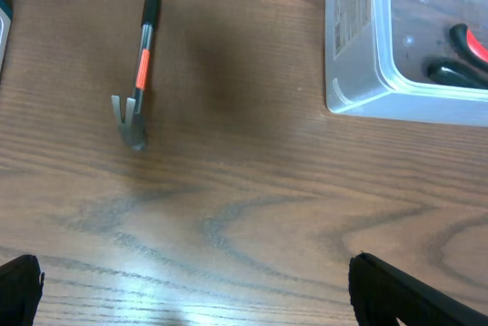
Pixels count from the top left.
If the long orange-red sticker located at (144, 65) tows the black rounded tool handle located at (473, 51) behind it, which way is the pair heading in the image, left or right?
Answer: left
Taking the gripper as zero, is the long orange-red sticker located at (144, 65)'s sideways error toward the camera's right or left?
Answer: left
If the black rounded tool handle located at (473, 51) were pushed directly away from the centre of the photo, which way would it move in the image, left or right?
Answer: right
